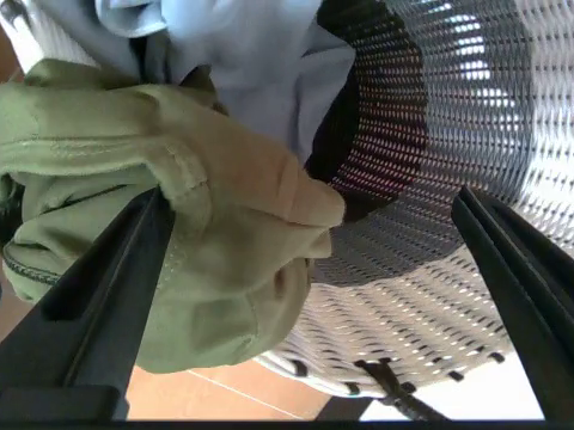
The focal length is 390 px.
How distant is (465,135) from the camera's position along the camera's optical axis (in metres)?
0.507

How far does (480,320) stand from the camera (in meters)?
0.313

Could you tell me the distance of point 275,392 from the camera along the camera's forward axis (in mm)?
750

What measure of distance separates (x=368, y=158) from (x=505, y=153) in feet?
0.669

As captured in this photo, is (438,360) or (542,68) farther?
(542,68)

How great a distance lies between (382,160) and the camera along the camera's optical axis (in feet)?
1.992

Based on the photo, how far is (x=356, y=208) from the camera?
59.9cm

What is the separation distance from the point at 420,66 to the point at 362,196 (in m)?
0.201

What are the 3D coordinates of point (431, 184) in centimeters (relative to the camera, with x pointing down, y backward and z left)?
(-4.2, -53.9, -20.0)

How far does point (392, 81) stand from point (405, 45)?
55 millimetres

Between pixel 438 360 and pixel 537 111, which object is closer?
pixel 438 360

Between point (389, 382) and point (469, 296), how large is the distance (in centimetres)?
14.3

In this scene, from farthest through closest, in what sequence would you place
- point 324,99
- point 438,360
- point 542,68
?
point 324,99, point 542,68, point 438,360

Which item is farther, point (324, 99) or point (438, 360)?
point (324, 99)

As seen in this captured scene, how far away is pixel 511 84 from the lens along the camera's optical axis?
444 millimetres

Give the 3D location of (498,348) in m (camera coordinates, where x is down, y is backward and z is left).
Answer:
(0.095, -0.276, -0.151)

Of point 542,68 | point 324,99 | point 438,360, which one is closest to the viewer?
point 438,360

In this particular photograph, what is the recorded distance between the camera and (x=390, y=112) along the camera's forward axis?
23.02 inches

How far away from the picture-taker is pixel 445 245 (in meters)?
0.430

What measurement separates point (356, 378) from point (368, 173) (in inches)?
16.62

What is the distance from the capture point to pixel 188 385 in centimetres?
69.3

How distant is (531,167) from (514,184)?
0.026 metres

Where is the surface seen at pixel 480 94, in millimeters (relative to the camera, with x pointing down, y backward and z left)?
(-148, -478, -238)
